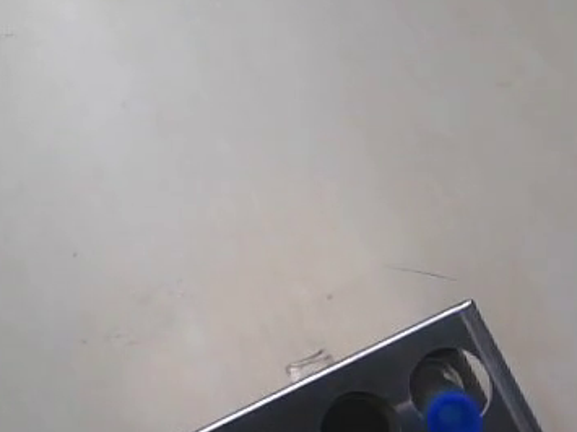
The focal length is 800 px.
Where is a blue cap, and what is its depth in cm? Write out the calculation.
Location: (454, 413)
Edge pixels: (426, 419), (481, 419)
Size in pixels = 481 - 426 = 55 px
Physical size ~ 1.2 cm
Depth = focal length * physical size / size in pixels = 800 * 1.2 / 55 = 17.5 cm
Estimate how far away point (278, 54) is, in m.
0.311
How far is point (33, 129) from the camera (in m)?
0.306
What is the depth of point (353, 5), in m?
0.314
